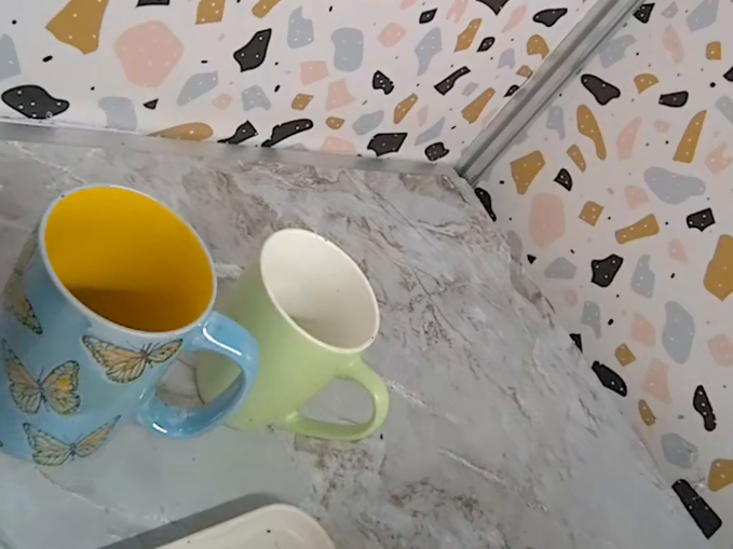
Query: please estimate depth for the point at (537, 546)
(Unit: cm)
Result: 57.8
Query: From where the camera sits, does the point at (528, 18) lie nearer than the point at (519, 419)? (yes/no)
Result: No
Query: What depth would a depth sensor at the camera report for the point at (180, 427) (cm)?
Result: 40.6
Query: How far does the point at (255, 36) lie from the point of view of this shot (cm)?
Result: 58.7
Query: Distance of the point at (365, 538) from the lens (cm)?
Result: 48.0
Query: Estimate the distance from the camera to the point at (489, 243). (Unit: cm)
Result: 82.6
